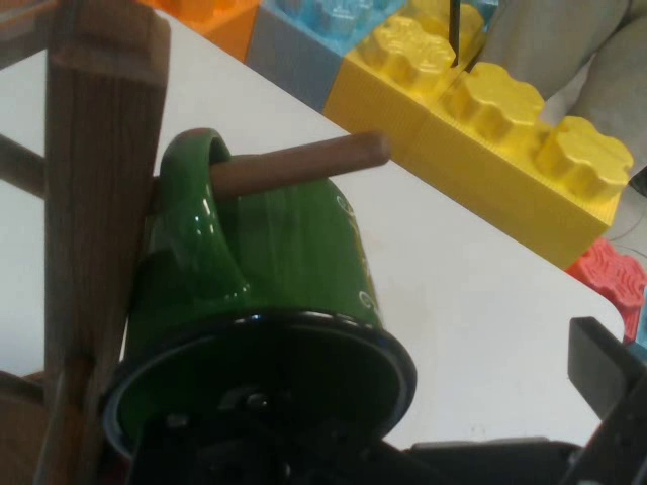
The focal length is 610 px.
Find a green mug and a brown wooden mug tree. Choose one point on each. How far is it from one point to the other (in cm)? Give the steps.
Green mug: pixel (255, 303), depth ≈ 15.1 cm
Brown wooden mug tree: pixel (108, 45), depth ≈ 11.1 cm
Gap in the image plane ≈ 5.5 cm
Depth gap = 15.1 − 11.1 = 4.0 cm
Distance = √(gap in the image plane² + depth gap²) = √(5.5² + 4.0²) = 6.8 cm
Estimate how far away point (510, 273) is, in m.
0.584
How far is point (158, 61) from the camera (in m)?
0.116
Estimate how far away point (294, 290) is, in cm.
15.8
